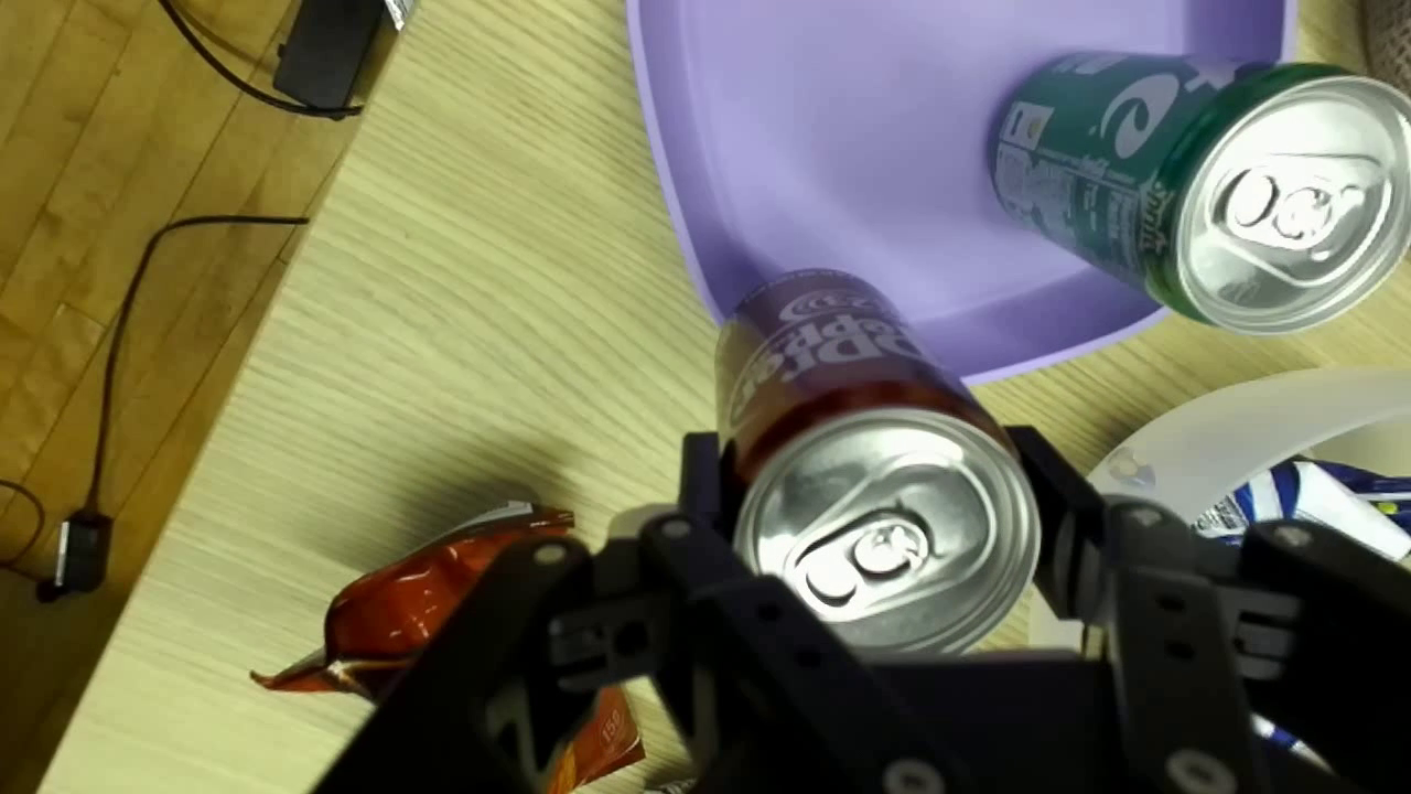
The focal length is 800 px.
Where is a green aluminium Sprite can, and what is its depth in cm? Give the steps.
Position in the image: (1207, 172)
Edges: (1193, 318), (1207, 59)
Span in pixels = √((1207 − 1193)² + (318 − 59)²) = 259 px
Physical span ≈ 5.8 cm
Depth = focal length × physical span ÷ span in pixels = 800 × 5.8 ÷ 259 = 17.9 cm
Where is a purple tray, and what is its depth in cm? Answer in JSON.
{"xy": [820, 100], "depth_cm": 25.3}
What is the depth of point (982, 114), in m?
0.258
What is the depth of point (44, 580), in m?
1.128
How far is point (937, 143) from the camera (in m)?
0.261
